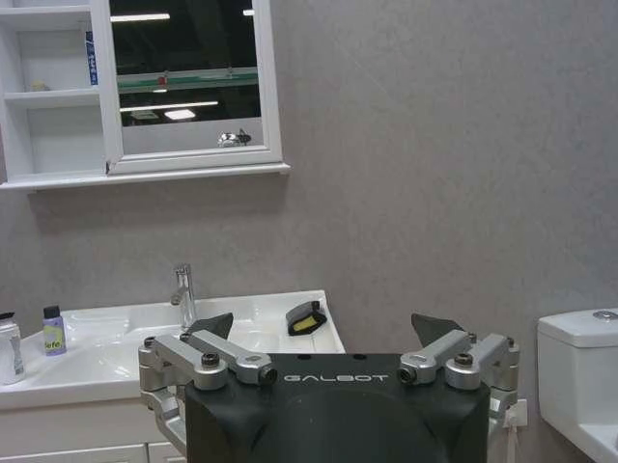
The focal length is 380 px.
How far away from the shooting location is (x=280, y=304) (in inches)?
44.43

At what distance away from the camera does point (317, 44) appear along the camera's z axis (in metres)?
1.123

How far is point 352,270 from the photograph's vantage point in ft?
3.839

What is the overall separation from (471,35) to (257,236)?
89.6cm

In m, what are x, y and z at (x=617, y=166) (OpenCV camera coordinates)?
(0.986, -0.213, 1.179)

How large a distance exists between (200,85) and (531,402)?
55.79 inches

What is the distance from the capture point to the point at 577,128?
116.7 cm

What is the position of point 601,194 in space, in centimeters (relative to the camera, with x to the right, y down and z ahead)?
(93.8, -12.6, 118.3)

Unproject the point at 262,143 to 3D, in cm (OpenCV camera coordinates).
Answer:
(-11.8, -25.5, 106.1)

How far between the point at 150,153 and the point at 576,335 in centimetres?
128.4

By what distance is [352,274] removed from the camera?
1171 millimetres

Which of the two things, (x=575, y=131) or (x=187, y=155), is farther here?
(x=575, y=131)

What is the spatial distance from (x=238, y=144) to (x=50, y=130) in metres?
0.569

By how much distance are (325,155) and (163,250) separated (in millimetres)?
568

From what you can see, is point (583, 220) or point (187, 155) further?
point (583, 220)

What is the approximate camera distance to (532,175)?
1.172 meters

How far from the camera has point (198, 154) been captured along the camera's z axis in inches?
40.01

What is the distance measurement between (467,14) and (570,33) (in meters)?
0.323

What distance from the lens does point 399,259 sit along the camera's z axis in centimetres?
117.4

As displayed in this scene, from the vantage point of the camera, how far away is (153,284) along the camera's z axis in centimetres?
114.5
